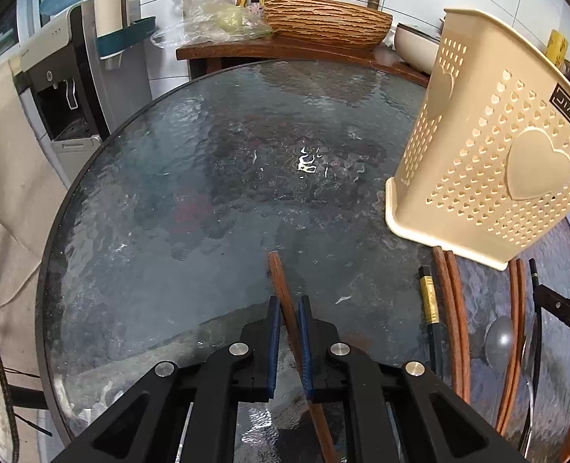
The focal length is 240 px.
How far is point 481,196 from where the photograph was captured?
11.1cm

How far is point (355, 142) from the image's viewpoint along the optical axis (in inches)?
9.08

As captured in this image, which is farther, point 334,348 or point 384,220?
point 384,220

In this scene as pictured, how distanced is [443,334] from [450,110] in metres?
0.132

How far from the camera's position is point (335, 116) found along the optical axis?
10.23 inches

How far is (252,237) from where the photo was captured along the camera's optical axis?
0.517 ft

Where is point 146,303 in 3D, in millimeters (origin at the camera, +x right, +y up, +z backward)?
(-84, -43, -125)

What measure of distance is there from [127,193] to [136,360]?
0.136 metres

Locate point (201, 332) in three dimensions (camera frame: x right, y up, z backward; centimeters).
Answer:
(-4.7, -5.5, -12.0)

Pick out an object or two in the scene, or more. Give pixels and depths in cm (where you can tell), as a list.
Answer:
- holder (489, 164): 9.3 cm
- spoon (499, 340)
- brown chopstick (282, 281): 13.6 cm
- table (173, 212): 16.5 cm

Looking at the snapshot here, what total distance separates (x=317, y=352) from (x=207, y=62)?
740mm

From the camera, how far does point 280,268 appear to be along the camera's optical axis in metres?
0.142

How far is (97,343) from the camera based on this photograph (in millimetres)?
106

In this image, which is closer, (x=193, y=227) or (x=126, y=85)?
(x=193, y=227)

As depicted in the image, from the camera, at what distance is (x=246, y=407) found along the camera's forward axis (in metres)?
0.099

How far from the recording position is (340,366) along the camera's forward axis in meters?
0.067

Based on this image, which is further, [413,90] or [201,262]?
[413,90]

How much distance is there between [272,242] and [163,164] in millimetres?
129
